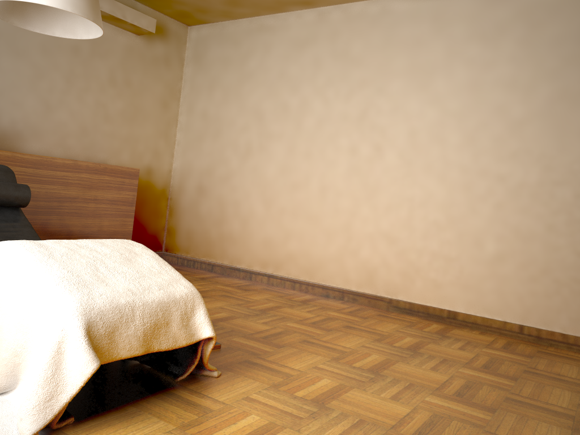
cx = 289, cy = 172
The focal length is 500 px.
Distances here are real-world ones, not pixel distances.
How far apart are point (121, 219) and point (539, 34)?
3.47 metres

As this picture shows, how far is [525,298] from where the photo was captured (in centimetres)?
330

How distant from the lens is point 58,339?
1.52 m

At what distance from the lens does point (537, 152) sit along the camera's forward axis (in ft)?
11.0

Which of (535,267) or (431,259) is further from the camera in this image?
(431,259)

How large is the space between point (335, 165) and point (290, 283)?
1.09m

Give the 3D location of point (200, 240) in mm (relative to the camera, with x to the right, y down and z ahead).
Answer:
(-875, 666, 4905)

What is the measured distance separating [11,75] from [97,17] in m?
2.14

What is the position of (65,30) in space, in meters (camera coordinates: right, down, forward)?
(-1.05, -0.66, 2.33)

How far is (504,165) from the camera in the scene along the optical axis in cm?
345

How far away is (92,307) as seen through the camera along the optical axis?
1606 mm

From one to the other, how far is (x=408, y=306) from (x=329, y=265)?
28.5 inches

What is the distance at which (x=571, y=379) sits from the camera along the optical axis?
2.54 m

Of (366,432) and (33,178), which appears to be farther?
(33,178)

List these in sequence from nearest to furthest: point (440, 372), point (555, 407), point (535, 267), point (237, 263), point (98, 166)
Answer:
point (555, 407) < point (440, 372) < point (535, 267) < point (98, 166) < point (237, 263)

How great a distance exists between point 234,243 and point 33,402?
3228 millimetres

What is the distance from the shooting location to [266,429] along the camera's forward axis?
5.43ft

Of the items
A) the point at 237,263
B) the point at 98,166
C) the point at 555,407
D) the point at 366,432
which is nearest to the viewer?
the point at 366,432

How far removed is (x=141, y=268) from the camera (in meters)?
1.98

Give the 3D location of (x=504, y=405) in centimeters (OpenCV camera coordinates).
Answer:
(89, 97, 208)

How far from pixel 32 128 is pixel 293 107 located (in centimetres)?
214

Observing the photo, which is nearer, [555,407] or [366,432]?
[366,432]

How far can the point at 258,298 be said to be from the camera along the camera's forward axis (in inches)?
149
